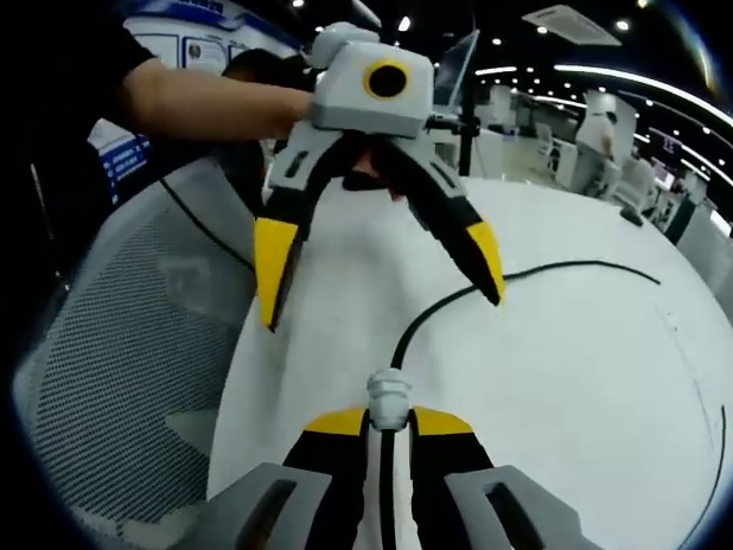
Query: Which of the point at (380, 268) and the gland at (389, 402) is at the front, depth-wise?
Result: Comparing how far the point at (380, 268) and the gland at (389, 402) are from the camera, the nearer is the gland at (389, 402).
Query: In this picture, how far from the camera is the point at (297, 350)? [meters]
Result: In this image, the depth of the point at (297, 350) is roughly 0.202 meters.
Query: For this image, determine the depth of the point at (269, 334). [meters]
Result: The distance between the camera and the point at (269, 334) comes out to 0.215 meters.
Query: Give me the depth of the point at (451, 351). [meters]
Result: From where the picture was taken, the point at (451, 351) is about 0.193 meters away.
Query: Is the separation between the point at (274, 238) and the camera under 0.2 meters? True or false?
Result: True
Query: For the log: distance between the gland at (389, 402) and the point at (269, 334)? [meters]
Result: The estimated distance from the point at (269, 334) to the gland at (389, 402) is 0.148 meters.
Query: What depth would a depth sensor at the camera report for the point at (298, 266)? [meters]
Result: The point at (298, 266) sits 0.293 meters from the camera.
Query: I want to know how far the point at (195, 197) is from the camera. [meters]
Result: The image puts the point at (195, 197) at a depth of 0.225 meters.
